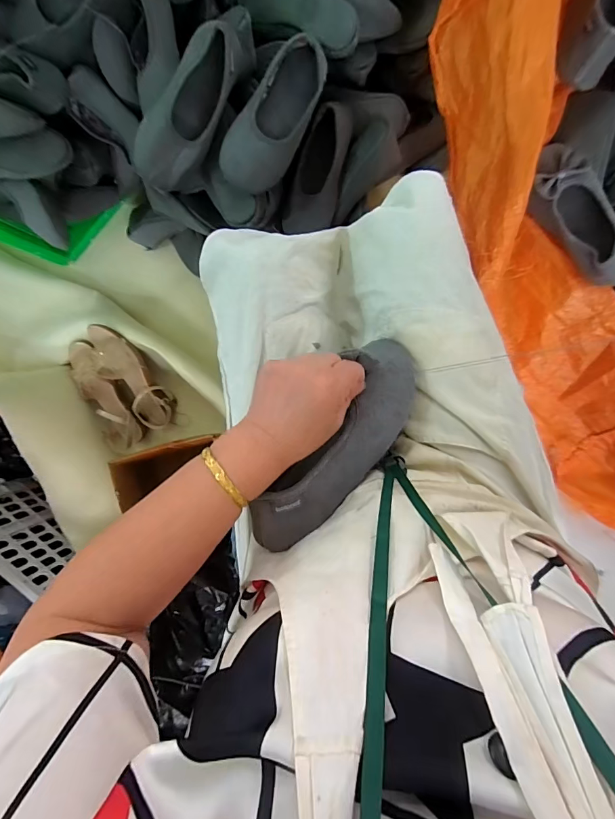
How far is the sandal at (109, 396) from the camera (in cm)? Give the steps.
Edges: (70, 344), (133, 446)
Real size parallel to the image plane ~ 25.9 cm
Apparent size = sqrt((133 - 70)**2 + (446 - 344)**2) = 120 px
Focal length ~ 400 px
Distance = focal length * real size / apparent size = 400 * 25.9 / 120 = 86.3 cm
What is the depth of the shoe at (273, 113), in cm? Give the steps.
Edges: (316, 41), (234, 188)
Real size parallel to the image plane ~ 25.6 cm
Apparent size = sqrt((316 - 234)**2 + (188 - 41)**2) = 168 px
Distance = focal length * real size / apparent size = 400 * 25.6 / 168 = 61.0 cm
